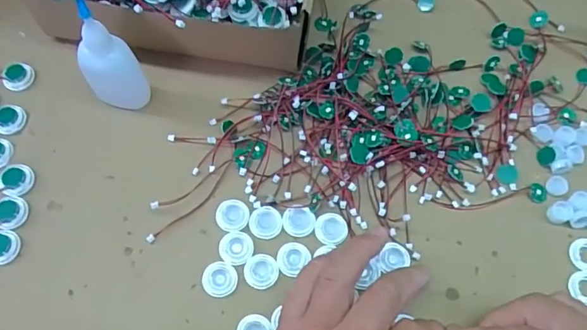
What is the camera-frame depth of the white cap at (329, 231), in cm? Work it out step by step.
Edge pixels: (314, 229), (348, 229)
Real size across the view ≈ 2.4 cm
Size in pixels = 348 - 314 = 34 px
Focal length ≈ 500 px
Distance from the camera = focal length * real size / size in pixels = 500 * 2.4 / 34 = 35.3 cm
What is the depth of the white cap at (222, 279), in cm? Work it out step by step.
Edge pixels: (218, 261), (218, 298)
Real size across the view ≈ 2.5 cm
Size in pixels = 298 - 261 = 37 px
Distance from the camera = focal length * real size / size in pixels = 500 * 2.5 / 37 = 33.8 cm
